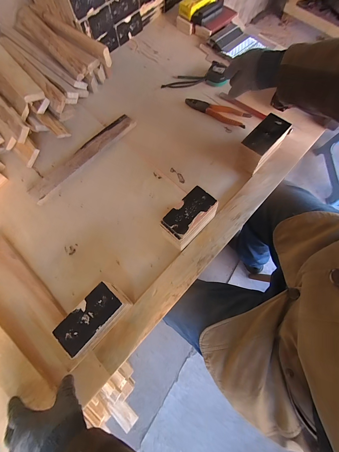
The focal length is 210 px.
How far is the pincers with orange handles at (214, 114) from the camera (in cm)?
60.1
